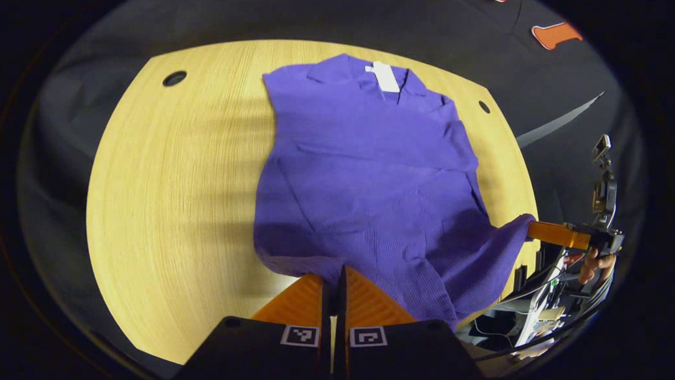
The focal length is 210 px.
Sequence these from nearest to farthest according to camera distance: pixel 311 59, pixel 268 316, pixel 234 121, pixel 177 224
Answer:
pixel 268 316 < pixel 177 224 < pixel 234 121 < pixel 311 59

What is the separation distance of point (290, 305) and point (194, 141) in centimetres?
32.5

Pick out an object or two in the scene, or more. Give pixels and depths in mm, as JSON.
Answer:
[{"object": "purple garment", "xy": [365, 177], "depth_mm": 306}, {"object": "wooden table", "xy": [175, 197], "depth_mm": 240}]

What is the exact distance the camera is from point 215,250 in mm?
233

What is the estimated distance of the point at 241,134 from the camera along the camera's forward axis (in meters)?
0.30

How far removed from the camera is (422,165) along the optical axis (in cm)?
34.1

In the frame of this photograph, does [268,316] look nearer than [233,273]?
Yes

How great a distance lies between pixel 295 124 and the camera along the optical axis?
317mm

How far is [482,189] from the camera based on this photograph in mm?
378

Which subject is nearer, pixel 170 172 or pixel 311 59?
pixel 170 172

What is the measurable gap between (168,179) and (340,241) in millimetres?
286

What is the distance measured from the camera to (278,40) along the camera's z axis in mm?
373

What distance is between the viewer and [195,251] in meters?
0.22

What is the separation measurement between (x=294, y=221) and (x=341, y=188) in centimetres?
8.3

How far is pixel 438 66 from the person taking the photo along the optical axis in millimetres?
501

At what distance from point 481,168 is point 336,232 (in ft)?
1.24

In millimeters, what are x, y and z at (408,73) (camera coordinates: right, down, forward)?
(180, -332, 428)

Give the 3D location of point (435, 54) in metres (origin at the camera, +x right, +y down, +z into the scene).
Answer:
(0.284, -0.442, 0.432)
